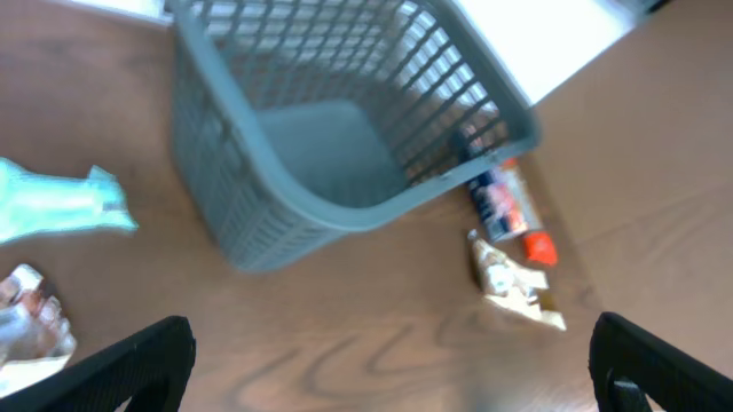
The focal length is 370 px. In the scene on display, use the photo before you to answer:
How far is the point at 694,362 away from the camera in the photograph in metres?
0.069

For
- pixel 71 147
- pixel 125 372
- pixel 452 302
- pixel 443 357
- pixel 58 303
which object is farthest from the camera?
pixel 452 302

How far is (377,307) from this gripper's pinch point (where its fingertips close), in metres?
0.494

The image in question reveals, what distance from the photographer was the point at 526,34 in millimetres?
832

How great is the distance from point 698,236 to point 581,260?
0.248m

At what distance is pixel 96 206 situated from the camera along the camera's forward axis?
1.295 feet

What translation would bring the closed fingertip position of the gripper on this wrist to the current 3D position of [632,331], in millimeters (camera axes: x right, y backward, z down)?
(58, 16, -7)

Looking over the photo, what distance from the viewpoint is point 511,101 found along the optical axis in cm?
52.4

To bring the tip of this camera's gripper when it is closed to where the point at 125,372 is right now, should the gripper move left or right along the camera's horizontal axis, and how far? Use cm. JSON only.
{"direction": "left", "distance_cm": 4.3}

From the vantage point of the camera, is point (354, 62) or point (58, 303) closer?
point (58, 303)

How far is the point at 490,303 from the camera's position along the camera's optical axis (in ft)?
2.331

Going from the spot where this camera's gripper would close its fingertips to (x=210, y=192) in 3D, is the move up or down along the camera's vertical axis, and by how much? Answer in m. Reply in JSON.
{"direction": "up", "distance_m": 0.048}

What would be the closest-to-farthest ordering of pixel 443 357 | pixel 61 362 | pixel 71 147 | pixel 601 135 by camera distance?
pixel 61 362 < pixel 71 147 < pixel 443 357 < pixel 601 135

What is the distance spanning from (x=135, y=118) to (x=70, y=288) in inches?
9.33

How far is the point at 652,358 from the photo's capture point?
73mm

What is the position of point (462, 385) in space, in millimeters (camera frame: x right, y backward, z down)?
(148, -591, 286)

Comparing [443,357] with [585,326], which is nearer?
[443,357]

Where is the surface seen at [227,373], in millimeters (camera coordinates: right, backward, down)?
(-163, -425, 192)

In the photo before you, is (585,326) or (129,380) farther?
(585,326)

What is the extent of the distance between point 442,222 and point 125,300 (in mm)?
539

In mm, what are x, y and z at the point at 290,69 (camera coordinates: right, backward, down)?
(-114, -537, -199)

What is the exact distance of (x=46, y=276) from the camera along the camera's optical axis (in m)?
0.376

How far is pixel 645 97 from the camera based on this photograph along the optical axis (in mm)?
861

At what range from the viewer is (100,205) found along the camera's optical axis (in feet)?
1.302

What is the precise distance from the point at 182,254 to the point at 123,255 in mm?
62

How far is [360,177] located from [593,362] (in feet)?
1.825

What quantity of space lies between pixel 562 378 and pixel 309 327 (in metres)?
0.543
